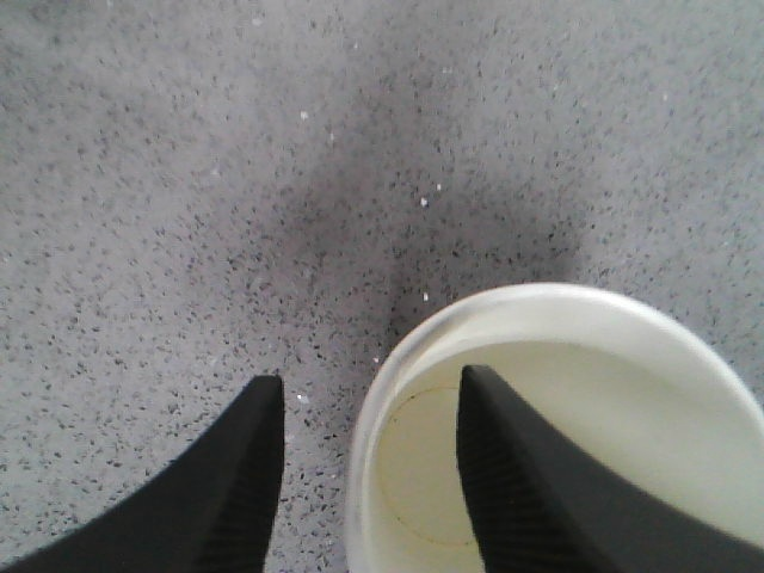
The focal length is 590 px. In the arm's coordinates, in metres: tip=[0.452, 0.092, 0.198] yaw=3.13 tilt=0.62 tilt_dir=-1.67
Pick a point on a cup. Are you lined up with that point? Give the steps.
Cup: at (618, 376)
Where the gripper would land if it went straight down: (373, 404)
Offset right in the picture ≈ 0.065 m
Offset up in the picture ≈ 0.007 m
Picture right, in the arm's axes = (cos(yaw), sin(yaw)) = (cos(3.13), sin(3.13)) = (-1.000, 0.012)
Picture up, in the arm's axes = (-sin(yaw), cos(yaw)) = (-0.012, -1.000)
Move = offset right × picture right + offset up × picture up = 0.065 × (-1.000, 0.012) + 0.007 × (-0.012, -1.000) = (-0.065, -0.006) m
New position = tip + move = (0.452, 0.092) + (-0.065, -0.006) = (0.387, 0.086) m
Length of the move = √((-0.065)² + (-0.006)²) = 0.065 m
Lined up (within 0.02 m)? 0.065 ≥ 0.02, so no
